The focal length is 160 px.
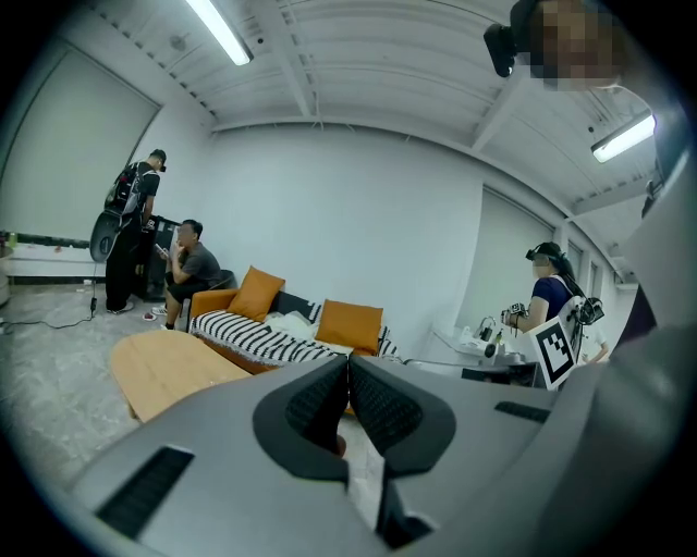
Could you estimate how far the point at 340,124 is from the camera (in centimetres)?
169.5

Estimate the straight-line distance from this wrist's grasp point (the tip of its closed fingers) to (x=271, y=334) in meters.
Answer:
1.392

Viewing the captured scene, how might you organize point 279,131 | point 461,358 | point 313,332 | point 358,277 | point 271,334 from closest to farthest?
point 461,358 → point 271,334 → point 313,332 → point 358,277 → point 279,131

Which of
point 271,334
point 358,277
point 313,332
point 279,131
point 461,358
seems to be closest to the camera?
point 461,358

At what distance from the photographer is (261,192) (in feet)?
5.920

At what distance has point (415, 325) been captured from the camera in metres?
1.554

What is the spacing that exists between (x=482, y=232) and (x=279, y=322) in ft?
7.950

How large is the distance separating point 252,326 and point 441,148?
2785mm

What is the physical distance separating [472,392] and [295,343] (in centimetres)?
138.4

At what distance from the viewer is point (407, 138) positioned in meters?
1.555

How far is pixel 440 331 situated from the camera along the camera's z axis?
4.571ft

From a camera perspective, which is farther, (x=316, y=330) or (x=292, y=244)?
(x=292, y=244)

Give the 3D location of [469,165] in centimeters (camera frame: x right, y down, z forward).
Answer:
(146.3, -132.0, 148.5)

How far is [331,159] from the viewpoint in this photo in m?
1.699

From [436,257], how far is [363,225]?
0.807m

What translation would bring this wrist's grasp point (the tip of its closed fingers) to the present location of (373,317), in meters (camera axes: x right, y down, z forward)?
(0.222, 0.319, 1.339)

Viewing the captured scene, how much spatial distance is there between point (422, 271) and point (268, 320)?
61.59 inches

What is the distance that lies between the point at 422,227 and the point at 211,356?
1945 millimetres

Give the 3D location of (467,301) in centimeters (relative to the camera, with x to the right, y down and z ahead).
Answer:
(132.9, 28.8, 157.9)

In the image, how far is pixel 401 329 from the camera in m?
1.571

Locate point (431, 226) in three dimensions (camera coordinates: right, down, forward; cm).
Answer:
(86.4, -50.5, 154.8)

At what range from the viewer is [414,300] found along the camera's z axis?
156.1 cm

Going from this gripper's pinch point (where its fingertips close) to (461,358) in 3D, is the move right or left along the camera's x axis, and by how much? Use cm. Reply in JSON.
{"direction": "right", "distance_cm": 83.0}

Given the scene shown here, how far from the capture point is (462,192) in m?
1.504

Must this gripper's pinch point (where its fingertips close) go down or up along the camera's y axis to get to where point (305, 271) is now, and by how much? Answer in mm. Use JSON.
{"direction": "up", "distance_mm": 101}

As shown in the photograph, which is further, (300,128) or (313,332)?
(300,128)

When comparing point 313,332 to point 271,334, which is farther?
point 313,332
